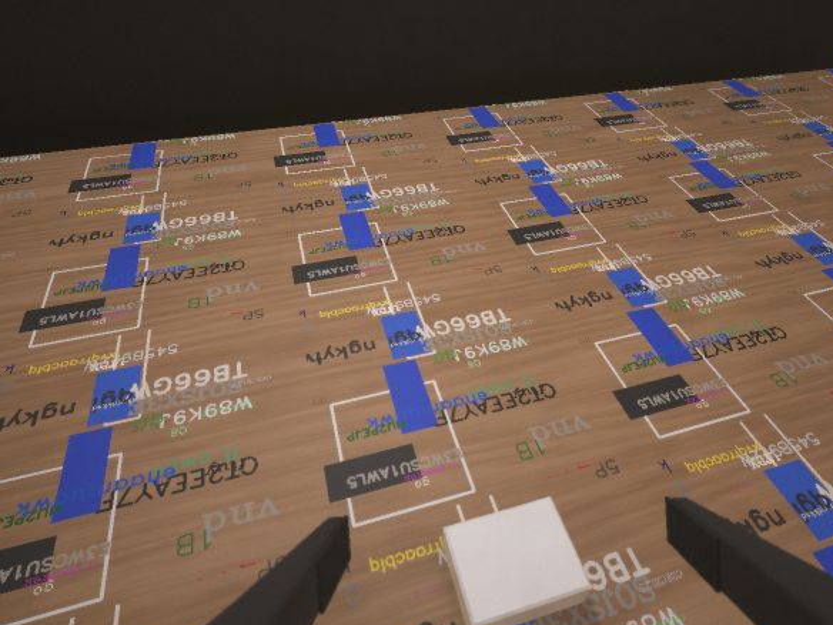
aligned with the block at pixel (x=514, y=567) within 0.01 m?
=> no
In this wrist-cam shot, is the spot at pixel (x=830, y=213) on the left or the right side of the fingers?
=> right
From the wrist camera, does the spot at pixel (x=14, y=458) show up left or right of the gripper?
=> left
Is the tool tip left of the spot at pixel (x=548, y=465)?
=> yes
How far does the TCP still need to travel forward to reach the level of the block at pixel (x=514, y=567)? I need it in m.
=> ~0.040 m
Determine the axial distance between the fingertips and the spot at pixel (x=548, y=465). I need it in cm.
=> ~9.5 cm
